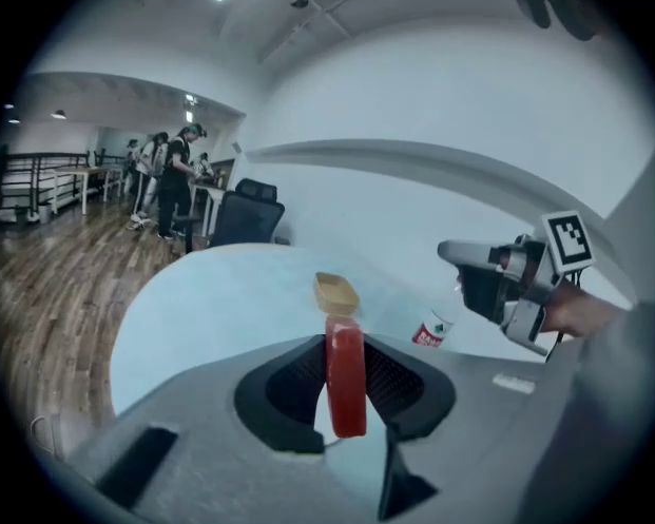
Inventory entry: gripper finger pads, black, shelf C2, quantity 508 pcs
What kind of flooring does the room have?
Wood-plank flooring
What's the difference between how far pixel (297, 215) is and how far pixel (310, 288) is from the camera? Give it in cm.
96.2 centimetres
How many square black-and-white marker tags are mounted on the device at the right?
There is one marker tag visible on it.
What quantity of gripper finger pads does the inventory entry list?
508 pcs
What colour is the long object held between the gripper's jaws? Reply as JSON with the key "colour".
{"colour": "red"}
